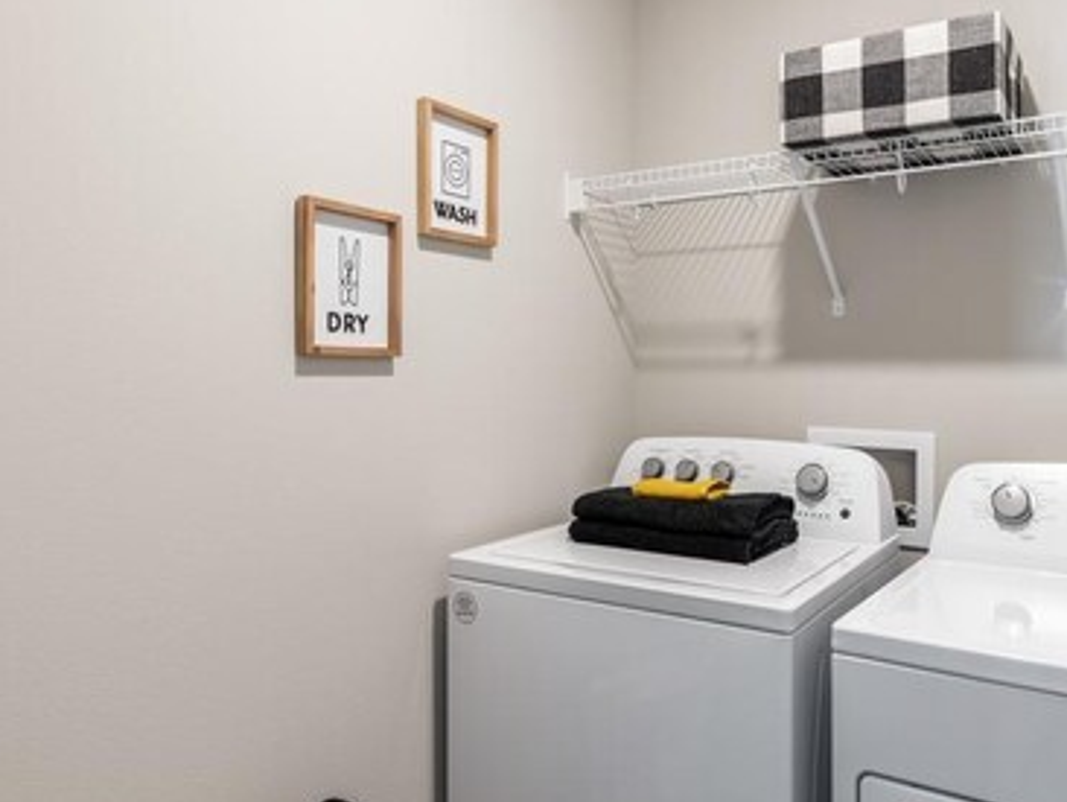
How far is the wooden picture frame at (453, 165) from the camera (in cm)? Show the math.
Edges: (457, 107), (457, 246)
Real size ≈ 27.3 cm
Size in the image = 246 − 107 = 139 px
Focal length ≈ 820 px
Distance = focal length × real size ÷ size in the image = 820 × 27.3 ÷ 139 = 161.1 cm
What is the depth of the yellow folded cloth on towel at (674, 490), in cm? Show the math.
Edges: (629, 487), (729, 491)
Real size ≈ 19.3 cm
Size in the image = √((729 − 629)² + (491 − 487)²) = 100 px
Distance = focal length × real size ÷ size in the image = 820 × 19.3 ÷ 100 = 158.3 cm
